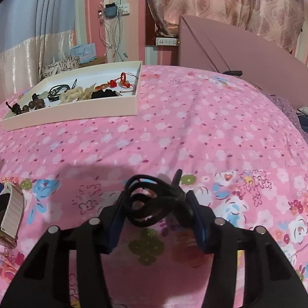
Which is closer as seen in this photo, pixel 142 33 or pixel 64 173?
pixel 64 173

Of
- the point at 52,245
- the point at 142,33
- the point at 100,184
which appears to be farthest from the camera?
the point at 142,33

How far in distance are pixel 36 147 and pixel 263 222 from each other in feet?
1.015

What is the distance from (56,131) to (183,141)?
0.643 feet

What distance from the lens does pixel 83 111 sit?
203 millimetres

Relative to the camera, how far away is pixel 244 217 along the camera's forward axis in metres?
0.110

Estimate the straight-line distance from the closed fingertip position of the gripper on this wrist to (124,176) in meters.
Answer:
0.039

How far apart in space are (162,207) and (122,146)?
0.100 metres

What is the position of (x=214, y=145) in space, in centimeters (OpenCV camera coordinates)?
(7.6, -1.2, 17.2)

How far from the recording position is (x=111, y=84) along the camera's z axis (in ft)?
0.935

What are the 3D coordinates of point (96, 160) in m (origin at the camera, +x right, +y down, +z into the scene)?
(-0.066, 0.007, 0.158)

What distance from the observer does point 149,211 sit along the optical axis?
0.098m

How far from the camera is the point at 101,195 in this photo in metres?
0.129

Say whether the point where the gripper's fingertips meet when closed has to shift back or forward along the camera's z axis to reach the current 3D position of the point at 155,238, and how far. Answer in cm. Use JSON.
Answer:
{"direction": "back", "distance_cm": 2.7}

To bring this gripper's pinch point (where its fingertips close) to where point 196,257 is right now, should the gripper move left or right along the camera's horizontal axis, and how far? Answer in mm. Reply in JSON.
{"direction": "right", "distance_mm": 30}

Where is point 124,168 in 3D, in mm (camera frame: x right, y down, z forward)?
(-31, 15, 151)

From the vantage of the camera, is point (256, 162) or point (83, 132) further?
point (83, 132)

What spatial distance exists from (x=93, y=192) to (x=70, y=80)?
0.405 metres

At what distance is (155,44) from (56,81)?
0.791 metres

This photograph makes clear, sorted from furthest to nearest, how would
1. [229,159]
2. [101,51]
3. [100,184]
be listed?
[101,51] → [229,159] → [100,184]

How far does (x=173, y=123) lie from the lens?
0.202 m

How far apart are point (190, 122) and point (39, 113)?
0.840 ft

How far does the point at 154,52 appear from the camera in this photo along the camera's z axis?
0.881 m

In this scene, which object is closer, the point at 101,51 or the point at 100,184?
the point at 100,184

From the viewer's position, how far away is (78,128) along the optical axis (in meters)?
0.200

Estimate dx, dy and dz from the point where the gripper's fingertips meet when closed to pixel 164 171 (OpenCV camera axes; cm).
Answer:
(0.8, -2.0, 2.0)

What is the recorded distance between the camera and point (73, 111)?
0.201 meters
